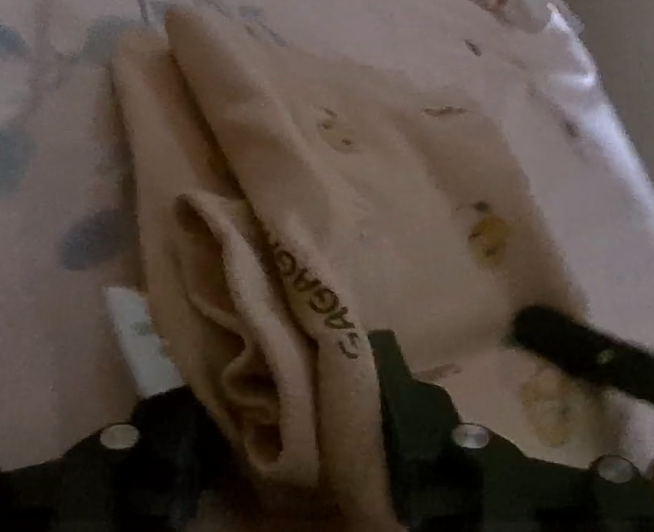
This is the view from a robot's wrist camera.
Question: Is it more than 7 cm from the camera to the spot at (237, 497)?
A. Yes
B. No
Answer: A

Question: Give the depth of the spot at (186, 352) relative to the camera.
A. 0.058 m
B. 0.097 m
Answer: B

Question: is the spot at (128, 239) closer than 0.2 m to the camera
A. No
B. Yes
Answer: B

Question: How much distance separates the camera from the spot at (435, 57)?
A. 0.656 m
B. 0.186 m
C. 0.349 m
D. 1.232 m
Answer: C

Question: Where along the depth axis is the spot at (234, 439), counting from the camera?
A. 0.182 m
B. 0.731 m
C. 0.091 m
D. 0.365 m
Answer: C

